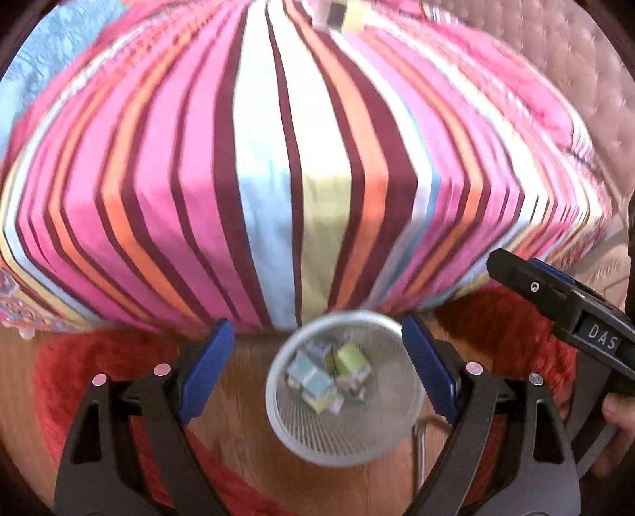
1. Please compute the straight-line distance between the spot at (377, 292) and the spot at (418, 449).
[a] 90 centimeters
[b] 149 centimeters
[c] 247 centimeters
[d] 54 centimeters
d
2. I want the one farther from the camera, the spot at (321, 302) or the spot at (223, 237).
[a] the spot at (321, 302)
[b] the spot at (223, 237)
a
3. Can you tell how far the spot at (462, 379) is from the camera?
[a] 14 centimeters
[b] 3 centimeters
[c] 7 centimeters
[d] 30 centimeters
c
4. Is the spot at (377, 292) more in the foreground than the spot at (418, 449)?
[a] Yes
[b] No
a
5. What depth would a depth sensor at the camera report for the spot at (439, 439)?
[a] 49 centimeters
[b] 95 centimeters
a
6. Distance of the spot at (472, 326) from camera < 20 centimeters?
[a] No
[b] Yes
a
